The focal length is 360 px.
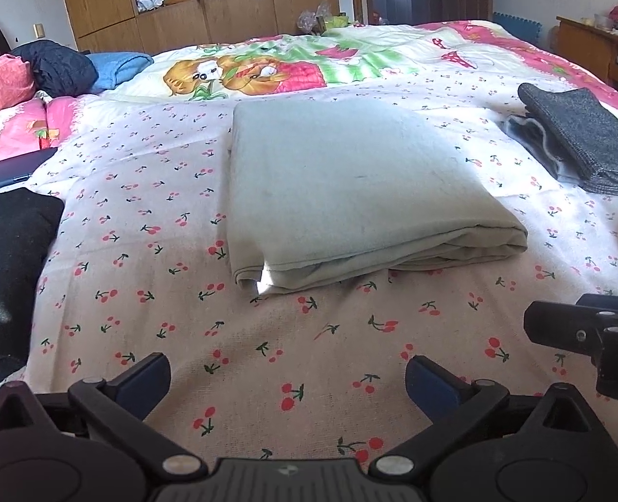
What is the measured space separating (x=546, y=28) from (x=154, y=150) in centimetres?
241.4

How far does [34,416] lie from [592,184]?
1.497 ft

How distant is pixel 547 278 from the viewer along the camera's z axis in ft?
0.662

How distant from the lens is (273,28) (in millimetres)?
1916

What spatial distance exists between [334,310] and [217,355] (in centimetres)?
6.9

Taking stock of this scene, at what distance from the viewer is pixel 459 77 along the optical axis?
21.91 inches

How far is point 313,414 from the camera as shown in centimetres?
15.3

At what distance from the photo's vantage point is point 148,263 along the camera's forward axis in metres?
0.248

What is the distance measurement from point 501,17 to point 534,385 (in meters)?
2.737

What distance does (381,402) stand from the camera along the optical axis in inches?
6.00

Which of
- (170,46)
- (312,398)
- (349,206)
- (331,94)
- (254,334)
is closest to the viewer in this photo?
(312,398)

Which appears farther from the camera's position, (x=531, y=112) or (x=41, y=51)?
(x=41, y=51)

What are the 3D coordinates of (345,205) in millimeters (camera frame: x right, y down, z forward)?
(24, -29, 233)

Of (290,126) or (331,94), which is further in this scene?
(331,94)

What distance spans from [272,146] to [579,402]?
26.6 centimetres

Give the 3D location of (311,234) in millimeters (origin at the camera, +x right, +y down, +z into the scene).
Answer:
(2, -9, 208)

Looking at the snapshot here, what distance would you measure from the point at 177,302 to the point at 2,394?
16.4cm

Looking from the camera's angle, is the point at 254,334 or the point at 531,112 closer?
the point at 254,334

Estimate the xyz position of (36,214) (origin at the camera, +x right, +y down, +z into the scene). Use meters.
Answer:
(-0.276, -0.043, 0.293)

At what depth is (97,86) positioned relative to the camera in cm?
77.5

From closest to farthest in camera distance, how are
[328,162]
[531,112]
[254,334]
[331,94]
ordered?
[254,334] → [328,162] → [531,112] → [331,94]

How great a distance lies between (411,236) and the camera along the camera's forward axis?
205 mm

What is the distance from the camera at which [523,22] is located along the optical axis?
67.94 inches
